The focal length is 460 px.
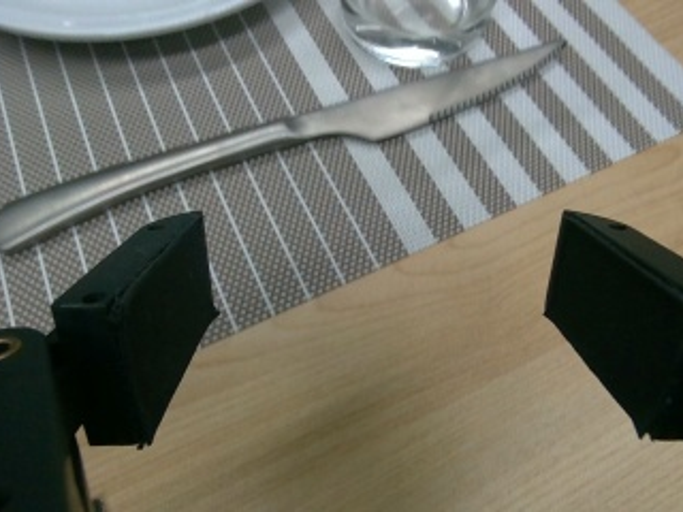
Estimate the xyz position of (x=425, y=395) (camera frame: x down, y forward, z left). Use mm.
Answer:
(44, 143, -26)

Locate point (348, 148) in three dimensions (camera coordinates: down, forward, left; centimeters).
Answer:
(-4.1, 17.8, -0.3)

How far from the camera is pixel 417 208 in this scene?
0.553 feet

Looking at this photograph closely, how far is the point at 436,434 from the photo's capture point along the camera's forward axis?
0.14m

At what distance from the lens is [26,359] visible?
0.218ft

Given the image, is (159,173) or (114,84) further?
(114,84)

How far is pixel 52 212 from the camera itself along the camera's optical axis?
0.528 feet

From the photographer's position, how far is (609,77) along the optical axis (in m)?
0.19

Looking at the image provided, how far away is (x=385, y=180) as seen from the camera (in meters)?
0.17

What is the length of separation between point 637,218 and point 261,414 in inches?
5.92

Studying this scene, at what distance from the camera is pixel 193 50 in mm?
198

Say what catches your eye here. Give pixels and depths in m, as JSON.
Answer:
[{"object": "steel knife", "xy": [265, 146], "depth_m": 0.174}]

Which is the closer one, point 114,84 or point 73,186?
point 73,186

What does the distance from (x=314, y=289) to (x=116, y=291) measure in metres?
0.09

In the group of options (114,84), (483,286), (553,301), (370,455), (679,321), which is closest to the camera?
(679,321)

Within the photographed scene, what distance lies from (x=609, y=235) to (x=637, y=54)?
162 millimetres

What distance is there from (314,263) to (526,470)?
9.2 cm

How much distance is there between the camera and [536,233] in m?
0.17
